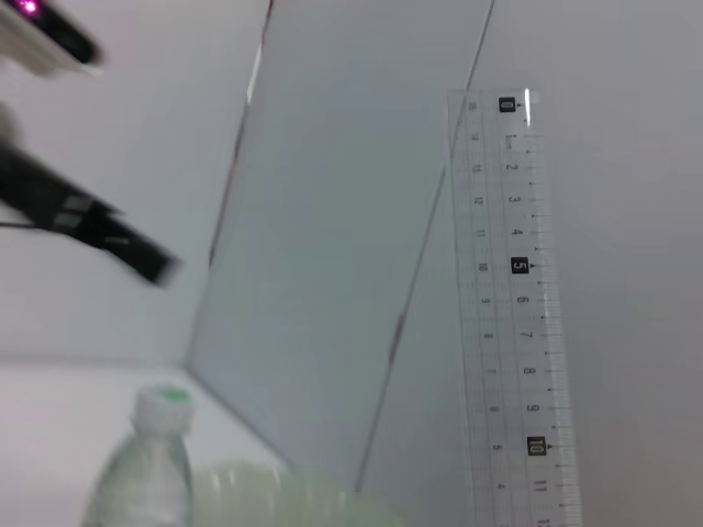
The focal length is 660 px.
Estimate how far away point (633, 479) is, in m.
0.476
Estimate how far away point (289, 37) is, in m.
0.859
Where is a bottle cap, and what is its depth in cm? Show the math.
Location: (165, 408)
Endpoints: (135, 410), (193, 410)
Size in pixels = 193 - 135 = 58 px
Real size ≈ 3.1 cm
Depth = focal length · real size / size in pixels = 660 · 3.1 / 58 = 35.3 cm
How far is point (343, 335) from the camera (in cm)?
71.9
